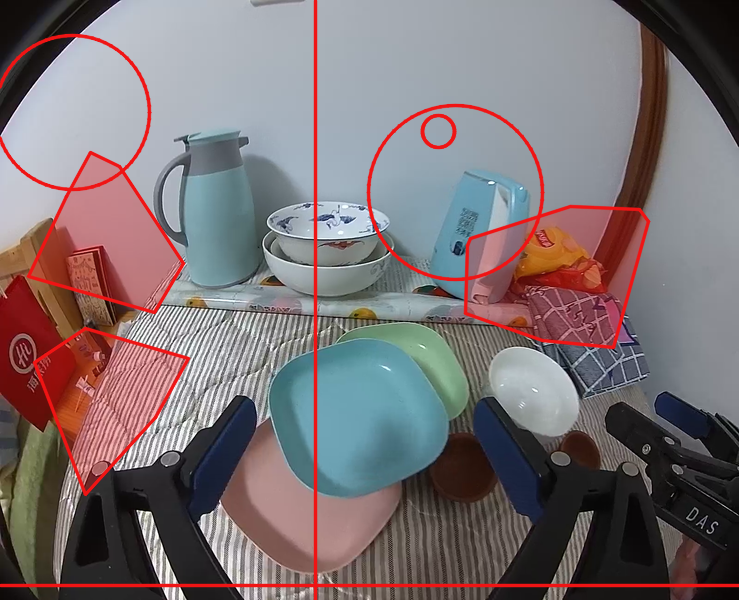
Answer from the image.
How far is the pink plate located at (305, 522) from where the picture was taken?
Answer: 0.198 m
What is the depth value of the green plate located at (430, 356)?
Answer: 0.349 m
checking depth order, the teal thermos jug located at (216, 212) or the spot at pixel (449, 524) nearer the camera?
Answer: the spot at pixel (449, 524)
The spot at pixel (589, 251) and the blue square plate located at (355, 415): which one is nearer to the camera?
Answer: the blue square plate located at (355, 415)
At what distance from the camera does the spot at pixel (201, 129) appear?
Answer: 0.354 m
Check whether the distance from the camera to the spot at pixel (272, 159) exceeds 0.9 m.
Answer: no
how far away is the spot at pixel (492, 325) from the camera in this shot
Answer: 0.411 m
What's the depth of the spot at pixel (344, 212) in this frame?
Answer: 0.467 m
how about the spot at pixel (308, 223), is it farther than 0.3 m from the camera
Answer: yes
